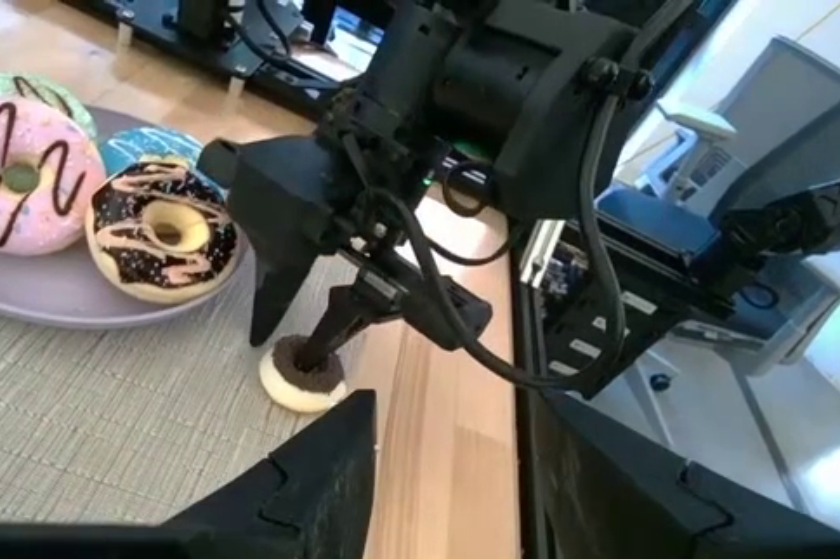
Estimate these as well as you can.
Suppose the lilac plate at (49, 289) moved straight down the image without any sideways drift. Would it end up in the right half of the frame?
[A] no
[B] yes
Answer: A
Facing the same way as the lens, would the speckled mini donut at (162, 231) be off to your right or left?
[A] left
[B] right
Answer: A
